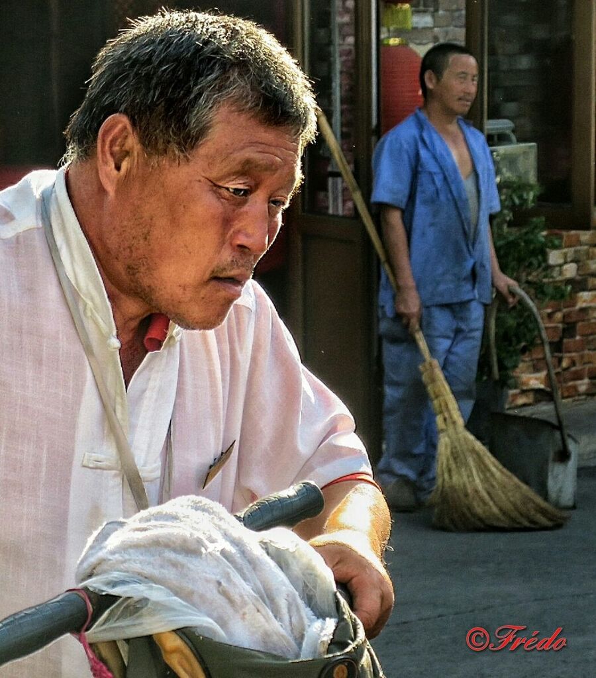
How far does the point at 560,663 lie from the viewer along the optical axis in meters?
4.78

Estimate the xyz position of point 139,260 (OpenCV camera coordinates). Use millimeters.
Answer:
(-202, -100, 1812)

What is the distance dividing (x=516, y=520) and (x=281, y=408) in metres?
4.36

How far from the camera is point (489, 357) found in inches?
273

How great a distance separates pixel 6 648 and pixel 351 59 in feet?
19.6

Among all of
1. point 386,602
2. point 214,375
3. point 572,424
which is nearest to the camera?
point 386,602

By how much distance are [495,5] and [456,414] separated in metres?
2.22

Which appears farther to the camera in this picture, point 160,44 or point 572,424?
point 572,424

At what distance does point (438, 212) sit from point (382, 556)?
15.4 feet

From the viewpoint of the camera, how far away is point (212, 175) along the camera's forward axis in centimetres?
174

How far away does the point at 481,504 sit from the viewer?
621 centimetres

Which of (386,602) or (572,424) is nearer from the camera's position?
(386,602)

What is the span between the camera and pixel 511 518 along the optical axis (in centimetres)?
627

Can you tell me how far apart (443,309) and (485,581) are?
4.86 ft

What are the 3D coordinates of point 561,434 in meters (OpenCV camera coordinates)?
(1.21, 0.44, 6.52)

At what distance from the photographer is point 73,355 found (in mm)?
1827

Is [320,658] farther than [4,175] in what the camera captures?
No

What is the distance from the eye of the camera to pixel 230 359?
203 centimetres

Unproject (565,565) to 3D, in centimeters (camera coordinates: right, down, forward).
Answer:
(109, 92, 580)

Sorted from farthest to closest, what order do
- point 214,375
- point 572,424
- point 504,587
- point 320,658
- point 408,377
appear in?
1. point 572,424
2. point 408,377
3. point 504,587
4. point 214,375
5. point 320,658

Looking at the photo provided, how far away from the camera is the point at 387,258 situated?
6.58 meters

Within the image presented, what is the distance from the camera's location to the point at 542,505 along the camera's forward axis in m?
6.25

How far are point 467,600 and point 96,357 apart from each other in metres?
3.75
